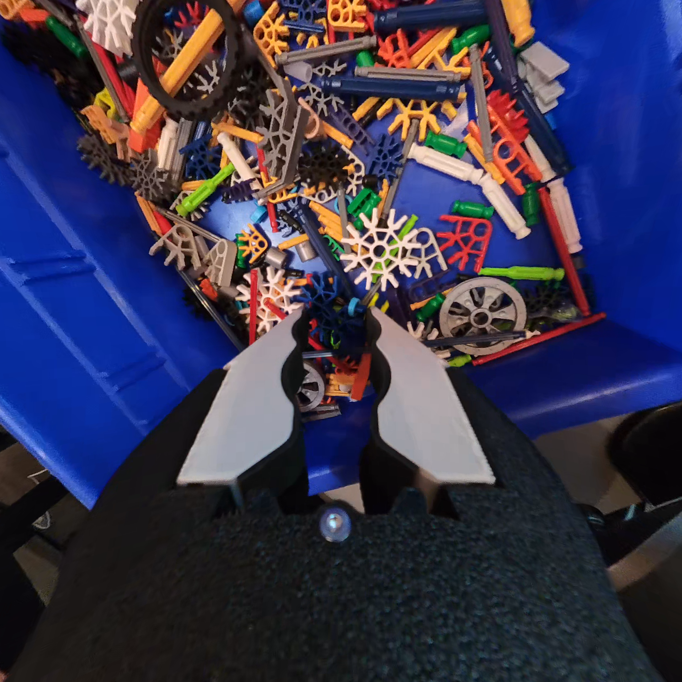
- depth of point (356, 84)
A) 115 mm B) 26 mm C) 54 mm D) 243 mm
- A
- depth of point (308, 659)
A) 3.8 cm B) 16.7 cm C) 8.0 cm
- A
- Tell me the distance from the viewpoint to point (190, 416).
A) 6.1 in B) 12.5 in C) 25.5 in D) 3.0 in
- D
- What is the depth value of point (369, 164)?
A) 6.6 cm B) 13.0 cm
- B
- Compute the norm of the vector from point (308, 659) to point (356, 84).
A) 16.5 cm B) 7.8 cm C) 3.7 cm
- A
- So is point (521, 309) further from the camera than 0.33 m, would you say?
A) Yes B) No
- B
